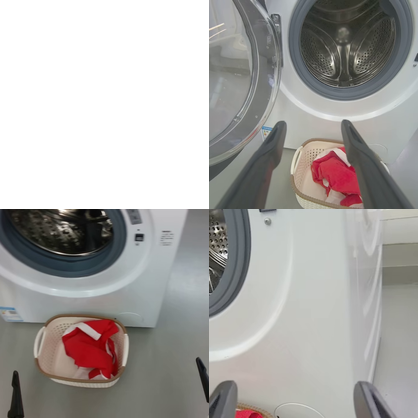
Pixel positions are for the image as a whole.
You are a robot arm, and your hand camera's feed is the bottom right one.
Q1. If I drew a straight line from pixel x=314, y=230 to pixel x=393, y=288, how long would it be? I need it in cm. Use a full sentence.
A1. A straight line from pixel x=314, y=230 to pixel x=393, y=288 would be 80 centimeters long.

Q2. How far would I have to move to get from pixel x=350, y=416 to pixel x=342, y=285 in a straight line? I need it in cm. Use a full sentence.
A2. A straight line from pixel x=350, y=416 to pixel x=342, y=285 would be 24 centimeters long.

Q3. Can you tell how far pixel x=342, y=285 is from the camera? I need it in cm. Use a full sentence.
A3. From the viewpoint of this photo, pixel x=342, y=285 is 37 centimeters away.

